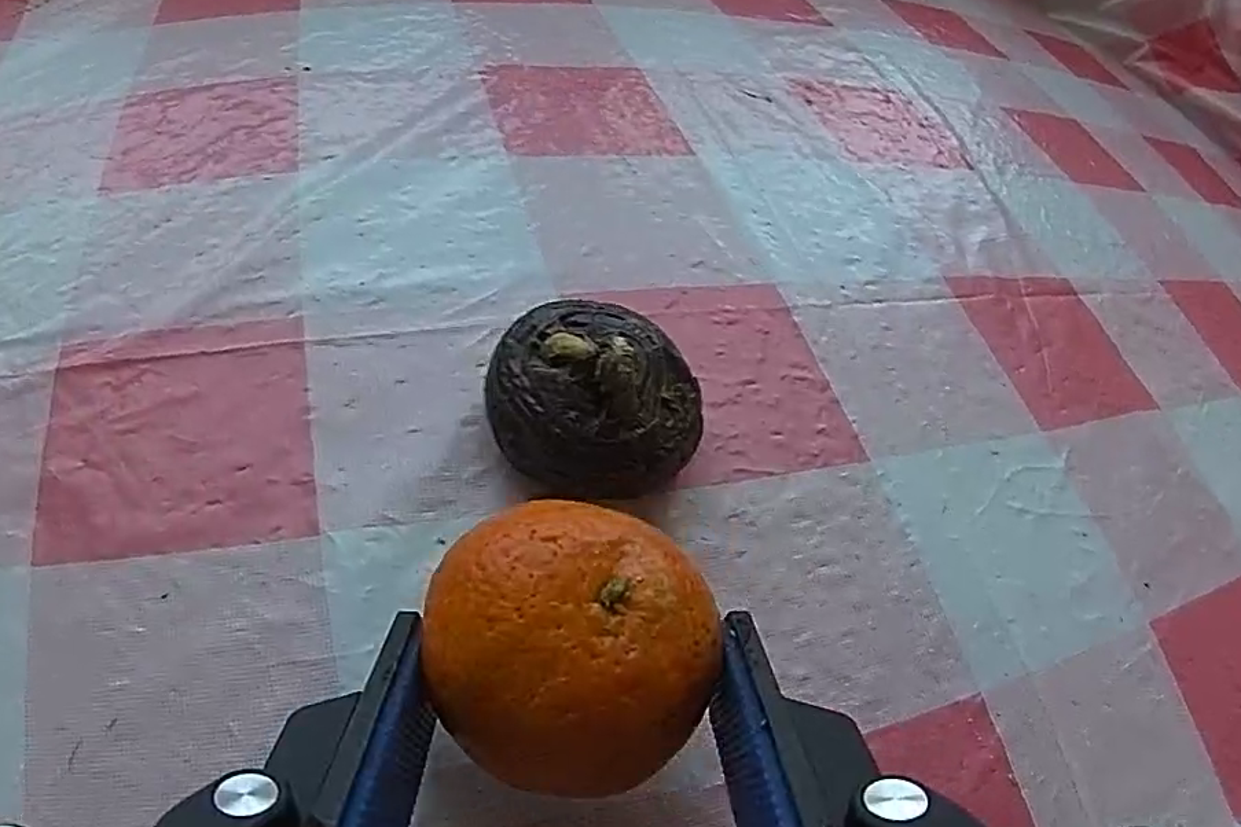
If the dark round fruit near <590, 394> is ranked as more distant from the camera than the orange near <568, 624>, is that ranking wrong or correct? correct
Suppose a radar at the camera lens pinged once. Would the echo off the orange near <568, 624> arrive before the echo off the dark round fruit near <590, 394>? yes
